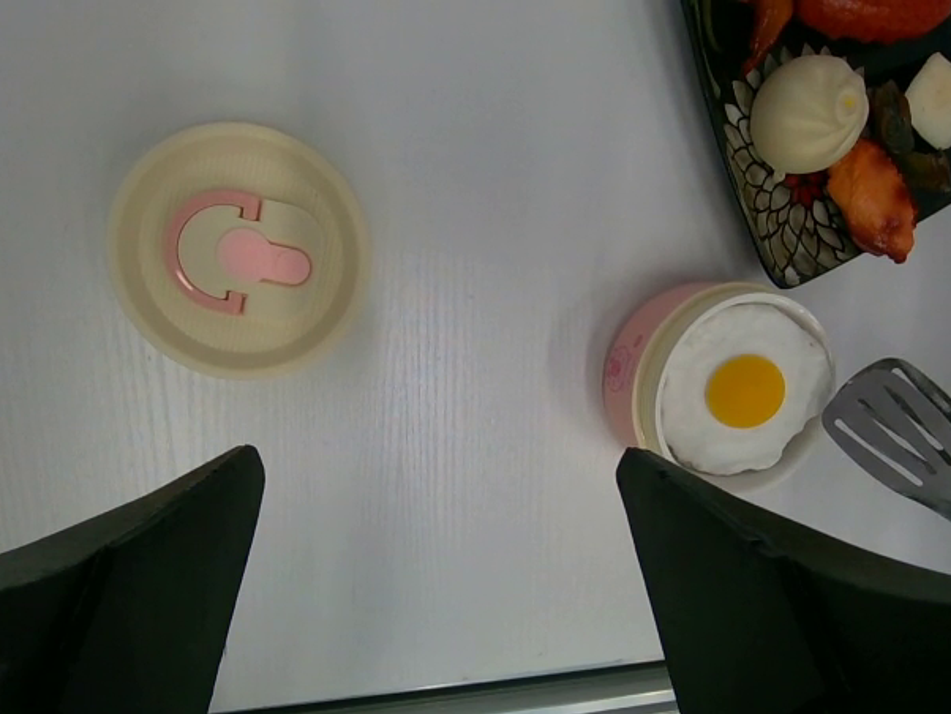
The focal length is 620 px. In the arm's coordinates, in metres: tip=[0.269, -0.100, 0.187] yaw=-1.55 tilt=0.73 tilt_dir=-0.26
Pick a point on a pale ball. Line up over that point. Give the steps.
Pale ball: pixel (811, 108)
Spot straight below the gripper: (364, 363)
Gap right in the image ≈ 0.219 m
Gap up in the image ≈ 0.132 m
Image right, in the arm's axes = (cos(yaw), sin(yaw)) = (cos(-1.55), sin(-1.55)) = (0.021, -1.000)
Image up, in the arm's axes = (-sin(yaw), cos(yaw)) = (1.000, 0.021)
Move = gap right × image right + gap up × image up = 0.219 × (0.021, -1.000) + 0.132 × (1.000, 0.021) = (0.137, -0.216) m
New position = tip + move = (0.269, -0.100) + (0.137, -0.216) = (0.406, -0.316) m
Length of the move = √(0.137² + (-0.216)²) = 0.256 m
Lined up before moving (within 0.02 m)? 0.256 ≥ 0.02, so no
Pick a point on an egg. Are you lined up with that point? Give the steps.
Egg: pixel (743, 387)
Spot straight below the gripper: (364, 363)
Gap right in the image ≈ 0.189 m
Gap up in the image ≈ -0.009 m
Image right, in the arm's axes = (cos(yaw), sin(yaw)) = (cos(-1.55), sin(-1.55)) = (0.021, -1.000)
Image up, in the arm's axes = (-sin(yaw), cos(yaw)) = (1.000, 0.021)
Move = gap right × image right + gap up × image up = 0.189 × (0.021, -1.000) + (-0.009) × (1.000, 0.021) = (-0.005, -0.189) m
New position = tip + move = (0.269, -0.100) + (-0.005, -0.189) = (0.264, -0.289) m
Length of the move = √((-0.005)² + (-0.189)²) = 0.189 m
Lined up (within 0.02 m)? 0.189 ≥ 0.02, so no
